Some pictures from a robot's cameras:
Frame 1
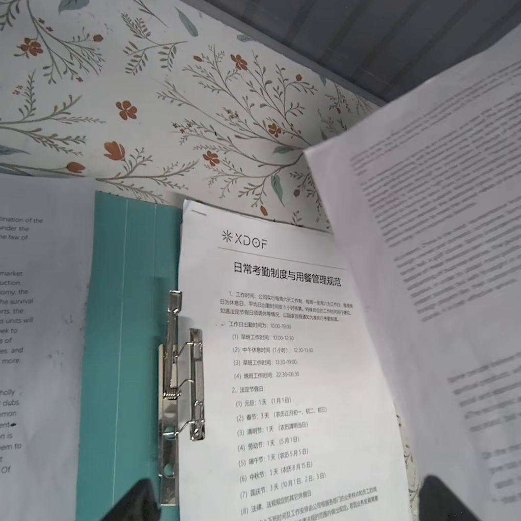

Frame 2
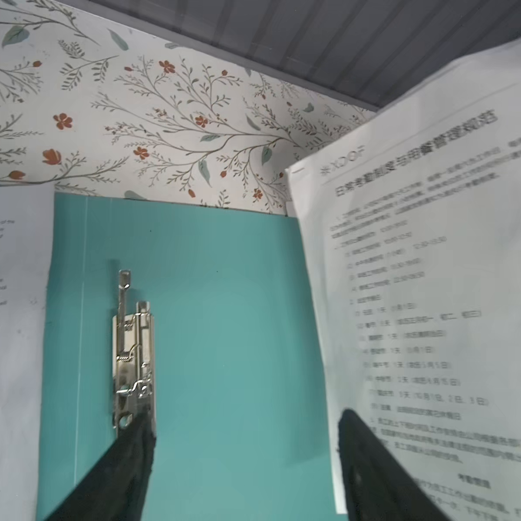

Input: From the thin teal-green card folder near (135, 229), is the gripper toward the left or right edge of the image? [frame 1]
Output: Right
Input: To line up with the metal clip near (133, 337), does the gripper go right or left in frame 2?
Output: Left
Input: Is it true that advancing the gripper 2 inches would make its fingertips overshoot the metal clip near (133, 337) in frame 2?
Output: No
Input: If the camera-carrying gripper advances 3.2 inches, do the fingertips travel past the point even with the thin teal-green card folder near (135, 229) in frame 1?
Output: No
